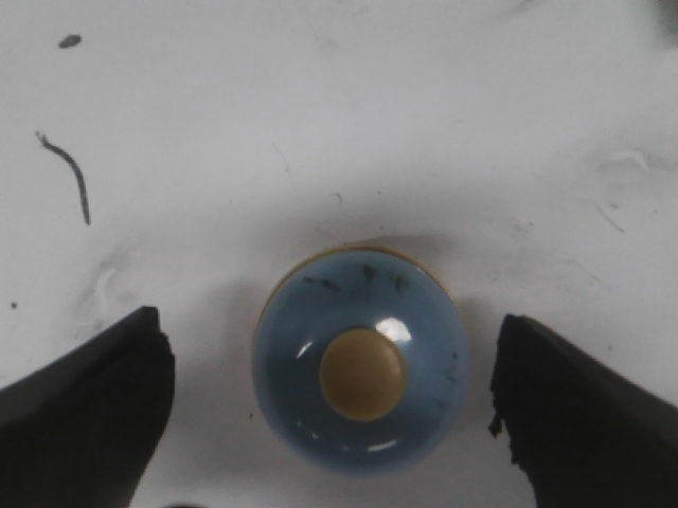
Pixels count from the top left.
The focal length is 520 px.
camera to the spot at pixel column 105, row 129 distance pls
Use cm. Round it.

Approximately 18 cm.

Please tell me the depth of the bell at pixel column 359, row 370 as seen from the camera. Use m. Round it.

Approximately 0.12 m.

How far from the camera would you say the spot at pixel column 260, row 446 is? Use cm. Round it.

Approximately 16 cm.

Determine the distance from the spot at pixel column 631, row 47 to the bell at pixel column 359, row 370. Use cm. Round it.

Approximately 14 cm.

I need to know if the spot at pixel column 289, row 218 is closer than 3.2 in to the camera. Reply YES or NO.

NO.

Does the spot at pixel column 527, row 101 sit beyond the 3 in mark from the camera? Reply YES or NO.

YES.

